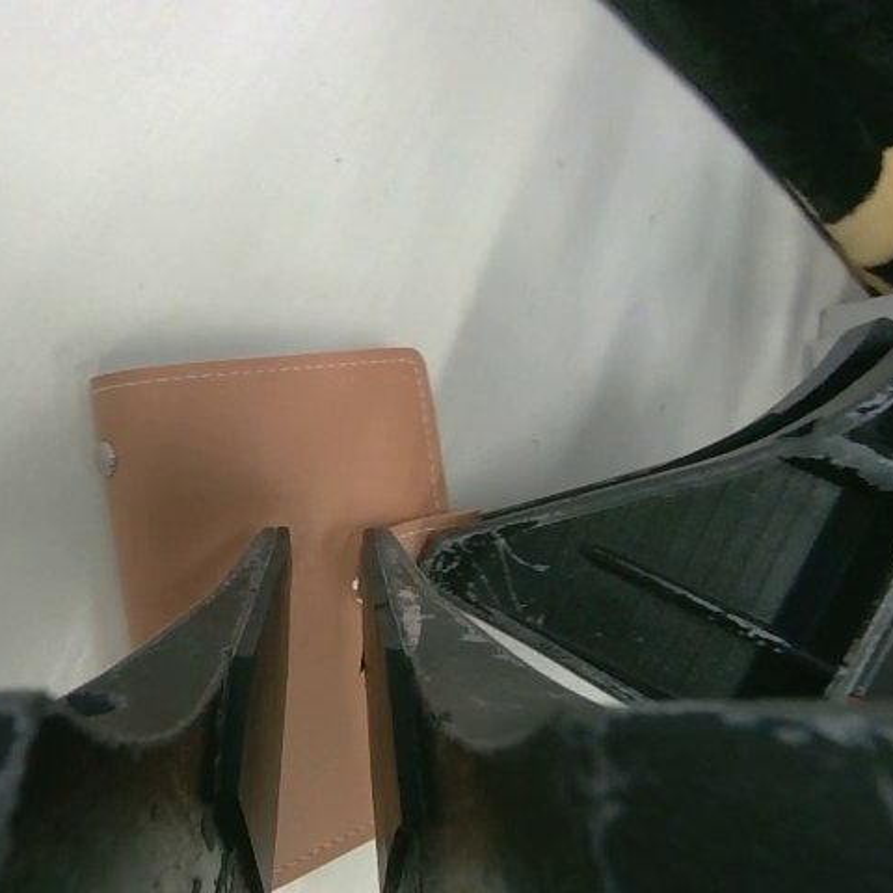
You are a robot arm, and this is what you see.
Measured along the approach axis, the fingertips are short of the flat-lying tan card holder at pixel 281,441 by 1.1in.
